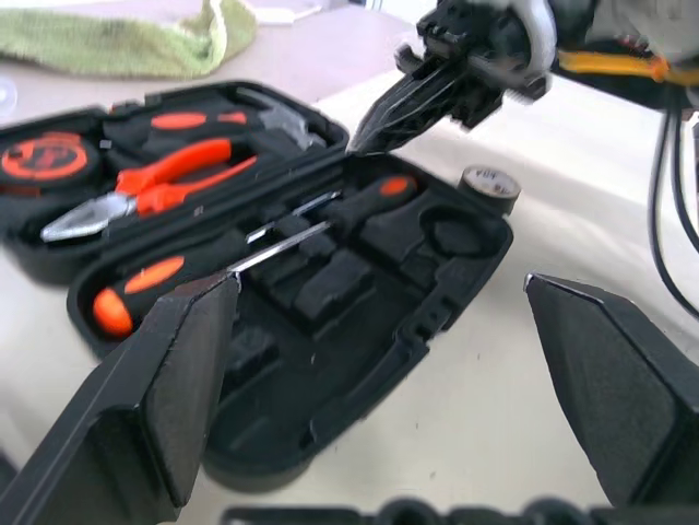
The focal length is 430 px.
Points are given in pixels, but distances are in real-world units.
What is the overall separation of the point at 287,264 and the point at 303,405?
79 mm

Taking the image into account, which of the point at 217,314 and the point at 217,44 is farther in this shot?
the point at 217,44

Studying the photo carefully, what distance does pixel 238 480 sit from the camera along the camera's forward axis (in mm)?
155

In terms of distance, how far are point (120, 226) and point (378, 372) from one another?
0.15 m

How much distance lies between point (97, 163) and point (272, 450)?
21.3 centimetres

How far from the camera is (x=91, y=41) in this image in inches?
16.05

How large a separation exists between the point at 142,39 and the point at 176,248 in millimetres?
308

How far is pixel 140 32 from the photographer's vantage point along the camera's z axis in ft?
1.37

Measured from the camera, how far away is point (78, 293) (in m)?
0.19

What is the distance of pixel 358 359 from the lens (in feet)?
0.68

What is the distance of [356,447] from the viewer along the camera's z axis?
0.18 meters

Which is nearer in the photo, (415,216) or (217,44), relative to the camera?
(415,216)

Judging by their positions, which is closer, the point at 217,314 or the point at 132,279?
the point at 217,314

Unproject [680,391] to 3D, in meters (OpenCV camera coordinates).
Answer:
(0.047, 0.018, 0.060)

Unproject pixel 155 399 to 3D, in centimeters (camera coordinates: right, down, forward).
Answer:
(-2.8, 1.9, 6.1)

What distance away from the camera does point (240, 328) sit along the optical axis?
0.665ft

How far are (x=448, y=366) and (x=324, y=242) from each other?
9.6cm

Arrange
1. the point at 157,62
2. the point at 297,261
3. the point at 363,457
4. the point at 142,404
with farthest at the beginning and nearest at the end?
1. the point at 157,62
2. the point at 297,261
3. the point at 363,457
4. the point at 142,404

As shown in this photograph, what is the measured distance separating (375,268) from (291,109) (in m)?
0.18

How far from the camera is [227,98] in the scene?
1.212 feet

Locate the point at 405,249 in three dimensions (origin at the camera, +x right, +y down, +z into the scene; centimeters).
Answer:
(3.4, -0.8, 25.9)

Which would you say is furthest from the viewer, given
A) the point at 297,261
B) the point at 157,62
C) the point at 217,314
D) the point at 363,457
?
the point at 157,62

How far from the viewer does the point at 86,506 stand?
5.4cm
